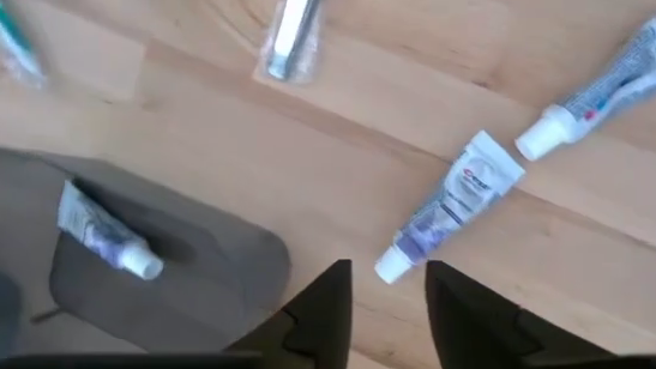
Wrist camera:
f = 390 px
### To crop away whatever lies beyond the small silvery tube at (x=293, y=29), on the side opposite the white toothpaste tube at (x=451, y=204), which edge of the image would you trim, left or right?
left

### With y measured upward from the image's bottom edge, is the y of the small silvery tube at (x=293, y=29) less than the y of the white toothpaste tube at (x=451, y=204)?
no

### From the wrist camera's view, if the gripper slides left, is it moving away from or toward the white toothpaste tube at (x=451, y=204)?
away from

